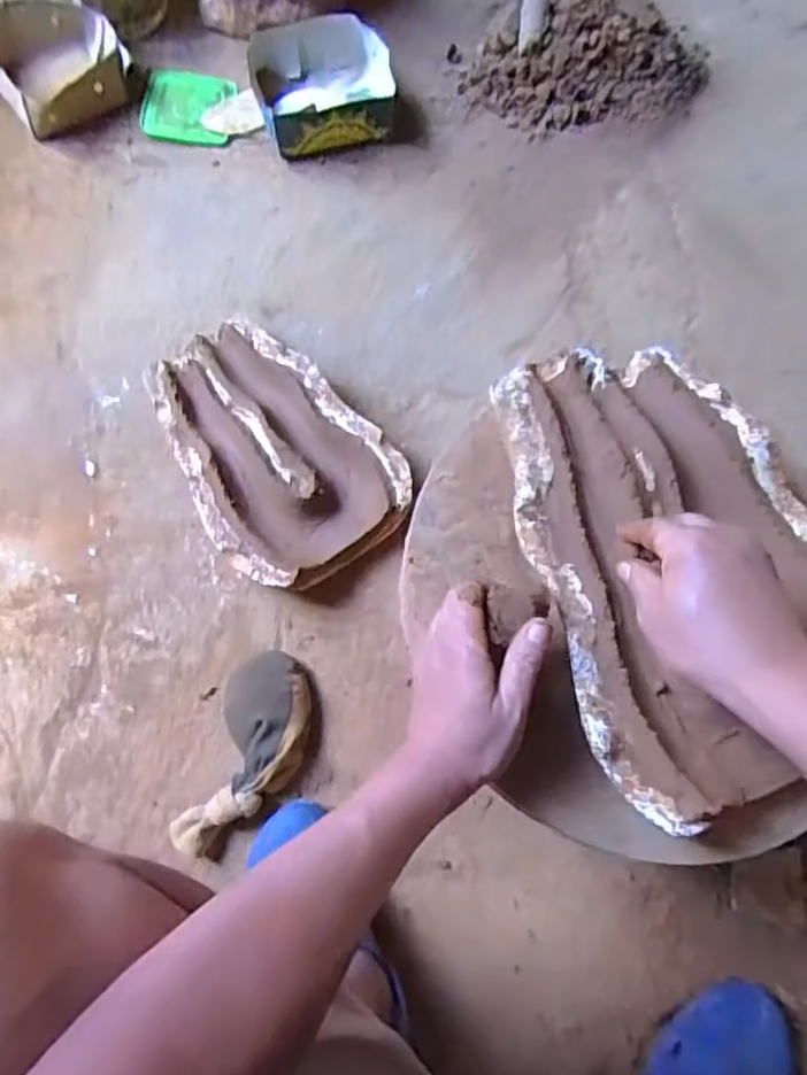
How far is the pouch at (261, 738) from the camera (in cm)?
72.6
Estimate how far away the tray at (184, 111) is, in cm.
103.1
